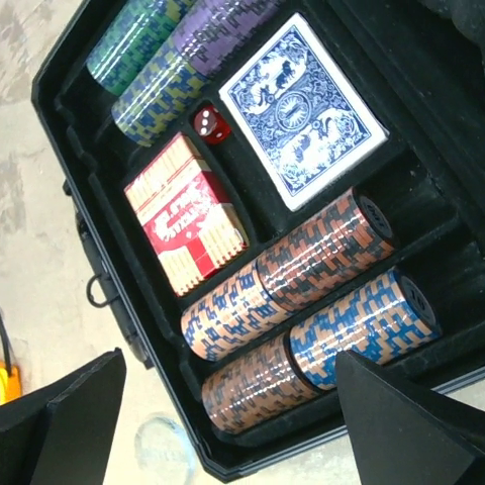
* **the red die at (x=212, y=128) forward separation from the fingertips along the gripper's axis:** 175 millimeters
* **sideways offset of the red die at (x=212, y=128) from fingertips:** 11 millimeters left
